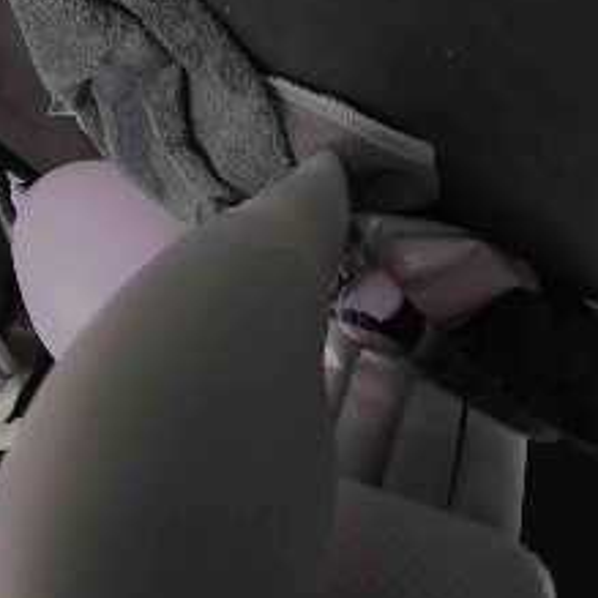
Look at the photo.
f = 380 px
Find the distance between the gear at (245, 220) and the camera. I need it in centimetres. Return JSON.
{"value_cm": null}
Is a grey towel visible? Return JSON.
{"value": true}
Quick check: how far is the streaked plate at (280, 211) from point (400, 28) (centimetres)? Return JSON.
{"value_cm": null}
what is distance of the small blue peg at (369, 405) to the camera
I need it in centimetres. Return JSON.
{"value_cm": null}
